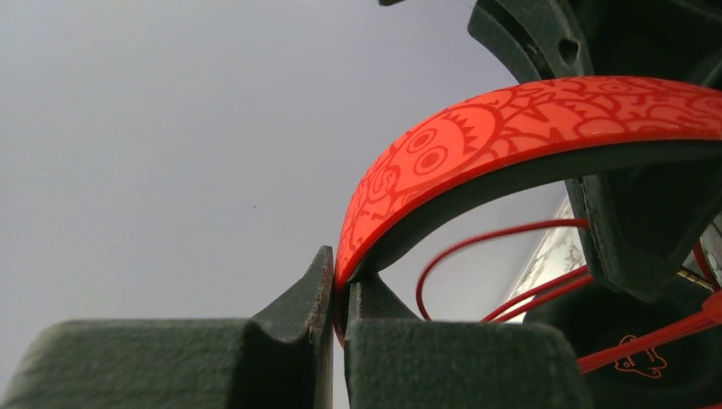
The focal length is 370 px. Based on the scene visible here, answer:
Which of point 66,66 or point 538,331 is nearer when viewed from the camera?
point 538,331

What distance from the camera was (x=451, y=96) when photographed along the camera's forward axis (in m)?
0.709

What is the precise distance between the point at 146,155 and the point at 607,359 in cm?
58.1

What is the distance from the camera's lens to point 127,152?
1.712 feet

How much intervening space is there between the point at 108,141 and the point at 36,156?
0.282ft

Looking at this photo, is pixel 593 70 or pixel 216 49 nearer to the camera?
pixel 593 70

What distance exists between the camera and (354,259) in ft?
0.328

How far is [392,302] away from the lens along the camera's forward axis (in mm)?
89

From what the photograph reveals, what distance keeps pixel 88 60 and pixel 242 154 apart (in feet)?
0.783

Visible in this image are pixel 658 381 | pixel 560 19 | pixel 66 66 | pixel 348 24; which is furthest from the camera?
pixel 348 24

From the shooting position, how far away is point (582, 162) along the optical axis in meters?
0.079

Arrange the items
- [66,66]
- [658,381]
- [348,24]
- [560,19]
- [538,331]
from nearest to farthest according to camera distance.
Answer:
[538,331] < [560,19] < [658,381] < [66,66] < [348,24]

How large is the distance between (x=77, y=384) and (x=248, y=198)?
1.871ft

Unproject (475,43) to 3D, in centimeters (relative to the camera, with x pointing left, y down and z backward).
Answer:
(-22.0, -32.9, -72.7)

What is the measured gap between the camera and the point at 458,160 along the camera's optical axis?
0.083 metres

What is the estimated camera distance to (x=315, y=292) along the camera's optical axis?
9.4 centimetres

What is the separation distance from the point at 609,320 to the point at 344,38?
0.593 m

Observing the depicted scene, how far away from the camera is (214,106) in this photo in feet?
1.838

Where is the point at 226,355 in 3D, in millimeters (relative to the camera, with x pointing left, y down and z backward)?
(12, 13, -31)

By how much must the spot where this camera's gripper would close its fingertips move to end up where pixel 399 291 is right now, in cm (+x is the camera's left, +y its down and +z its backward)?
(-7.3, 13.6, -53.8)

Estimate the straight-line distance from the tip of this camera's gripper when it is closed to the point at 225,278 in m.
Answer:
0.475

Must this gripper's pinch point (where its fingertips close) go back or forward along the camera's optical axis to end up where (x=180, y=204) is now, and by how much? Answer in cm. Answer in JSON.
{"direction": "forward", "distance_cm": 39.6}

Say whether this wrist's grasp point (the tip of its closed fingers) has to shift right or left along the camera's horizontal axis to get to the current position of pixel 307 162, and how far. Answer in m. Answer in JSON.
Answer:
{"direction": "left", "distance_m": 0.087}

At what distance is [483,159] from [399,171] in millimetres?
24

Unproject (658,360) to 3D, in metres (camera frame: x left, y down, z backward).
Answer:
(-0.118, 0.060, -0.146)

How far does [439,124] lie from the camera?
0.097 m
